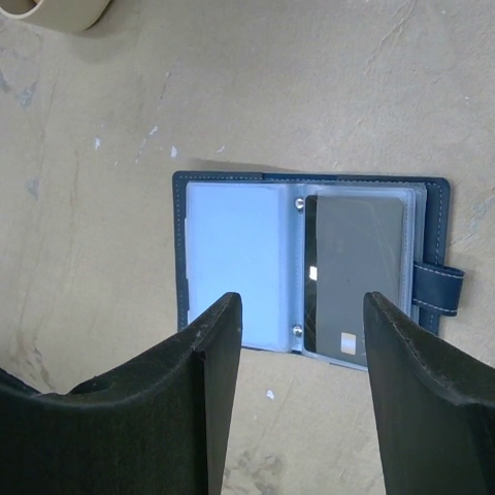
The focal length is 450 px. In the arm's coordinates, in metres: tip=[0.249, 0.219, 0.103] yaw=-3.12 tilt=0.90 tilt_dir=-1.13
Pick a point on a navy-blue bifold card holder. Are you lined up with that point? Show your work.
Navy-blue bifold card holder: at (299, 241)
Where the gripper would land if lowered vertically: (375, 272)
Gap right in the image: about -0.044 m
Gap up in the image: about 0.013 m
Image right, in the arm's axes = (cos(yaw), sin(yaw)) = (cos(-3.12), sin(-3.12)) = (-1.000, -0.022)
Image up, in the arm's axes = (-sin(yaw), cos(yaw)) = (0.022, -1.000)
Move = gap right * image right + gap up * image up = -0.044 * (-1.000, -0.022) + 0.013 * (0.022, -1.000) = (0.044, -0.012) m
New position = tip + move = (0.249, 0.219) + (0.044, -0.012) = (0.293, 0.207) m
Distance to move = sqrt(0.044^2 + (-0.012)^2) = 0.046 m
Lined up (within 0.02 m)? 0.046 >= 0.02, so no
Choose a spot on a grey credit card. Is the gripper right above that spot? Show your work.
Grey credit card: at (360, 222)
Where the gripper would land if lowered vertically: (375, 272)
Gap right in the image: about -0.007 m
Gap up in the image: about 0.024 m
Image right, in the arm's axes = (cos(yaw), sin(yaw)) = (cos(-3.12), sin(-3.12)) = (-1.000, -0.022)
Image up, in the arm's axes = (-sin(yaw), cos(yaw)) = (0.022, -1.000)
Move = gap right * image right + gap up * image up = -0.007 * (-1.000, -0.022) + 0.024 * (0.022, -1.000) = (0.008, -0.024) m
New position = tip + move = (0.249, 0.219) + (0.008, -0.024) = (0.257, 0.195) m
Distance to move = sqrt(0.008^2 + (-0.024)^2) = 0.025 m
Lined up (within 0.02 m)? 0.025 >= 0.02, so no
